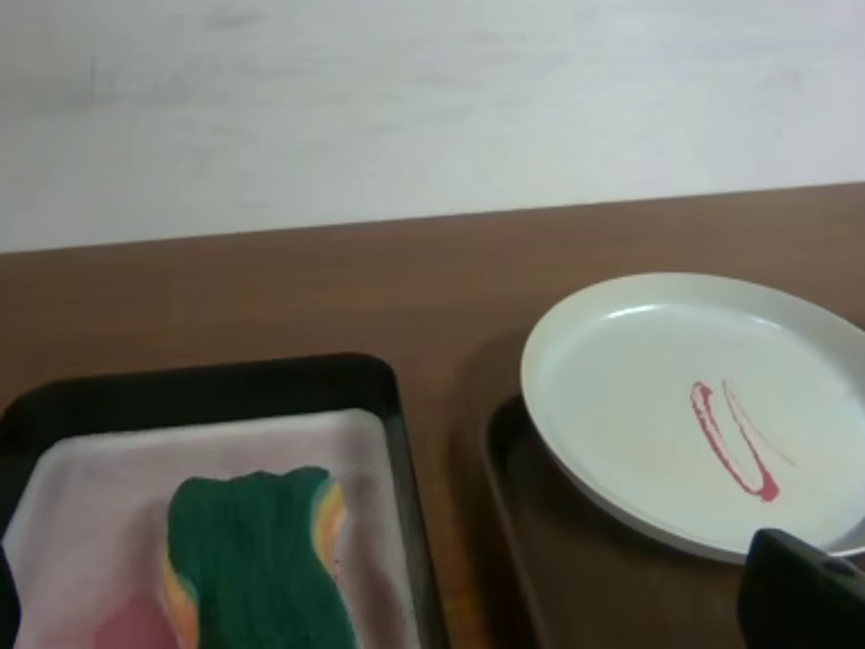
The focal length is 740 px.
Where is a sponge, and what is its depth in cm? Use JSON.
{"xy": [253, 595], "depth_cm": 25.8}
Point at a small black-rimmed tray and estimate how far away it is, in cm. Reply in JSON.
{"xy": [101, 441], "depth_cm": 37.5}
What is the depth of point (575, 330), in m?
0.401
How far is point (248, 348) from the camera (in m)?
0.462
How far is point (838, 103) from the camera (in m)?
0.625
